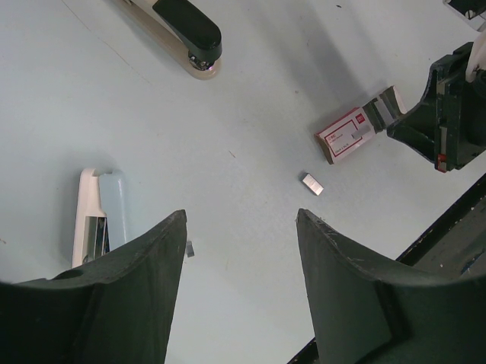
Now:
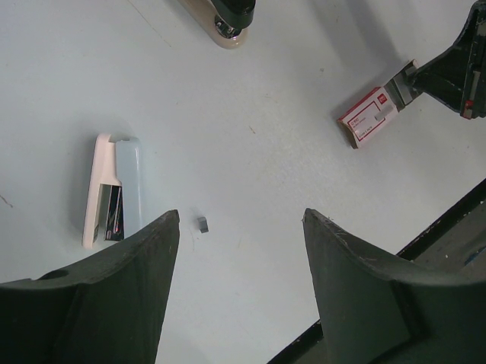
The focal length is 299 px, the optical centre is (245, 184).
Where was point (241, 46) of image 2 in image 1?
[215, 77]
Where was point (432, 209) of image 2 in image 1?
[421, 219]
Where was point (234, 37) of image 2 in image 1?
[209, 68]
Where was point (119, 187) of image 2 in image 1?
[105, 218]
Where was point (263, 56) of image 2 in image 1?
[238, 84]
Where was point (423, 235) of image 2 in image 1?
[417, 245]
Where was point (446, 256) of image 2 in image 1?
[441, 265]
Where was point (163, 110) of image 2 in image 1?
[144, 142]
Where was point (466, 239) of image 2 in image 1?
[460, 247]
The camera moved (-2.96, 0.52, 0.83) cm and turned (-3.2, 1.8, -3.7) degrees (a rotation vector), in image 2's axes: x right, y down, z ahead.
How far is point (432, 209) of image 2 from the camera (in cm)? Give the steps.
In image 1: (421, 219)
Lens distortion: small
Without the rotation = (421, 219) rotated by (3.2, -1.8, 3.7) degrees = (406, 212)
Disparity in x = 406 - 432 = -26 px
Pixels from centre = 406 - 245 = 161 px
Depth = (focal length * move right - pixels from centre * move ahead) / disparity = (299 * (-2.96) - 161 * 0.83) / (-26) = (-885.04 - 133.63) / (-26) = -1018.67 / (-26) = 39.2 cm
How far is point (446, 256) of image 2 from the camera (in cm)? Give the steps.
In image 1: (441, 265)
Lens distortion: small
Without the rotation = (441, 265) rotated by (3.2, -1.8, 3.7) degrees = (420, 258)
Disparity in x = 420 - 446 = -26 px
Pixels from centre = 420 - 245 = 175 px
Depth = (focal length * move right - pixels from centre * move ahead) / disparity = (299 * (-2.96) - 175 * 0.83) / (-26) = (-885.04 - 145.25) / (-26) = -1030.29 / (-26) = 39.6 cm
